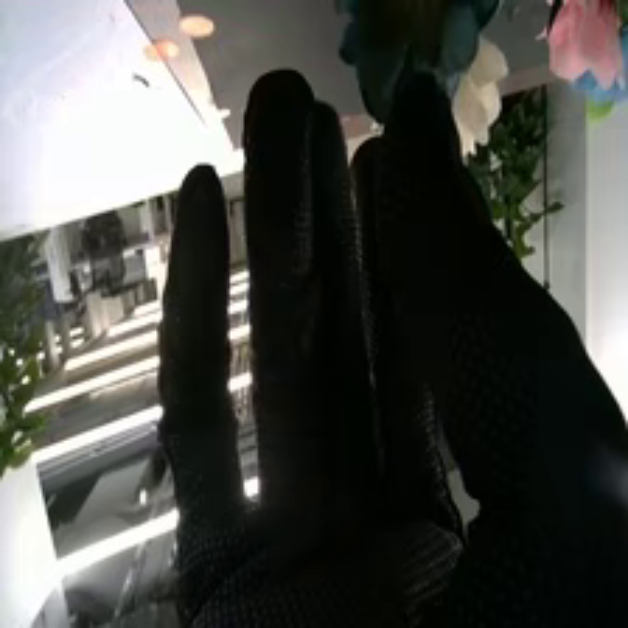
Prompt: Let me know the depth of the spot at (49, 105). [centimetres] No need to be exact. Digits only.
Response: 15

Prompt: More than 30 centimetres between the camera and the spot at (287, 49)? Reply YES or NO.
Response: NO.

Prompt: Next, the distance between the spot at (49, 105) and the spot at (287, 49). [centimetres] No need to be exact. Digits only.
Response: 12

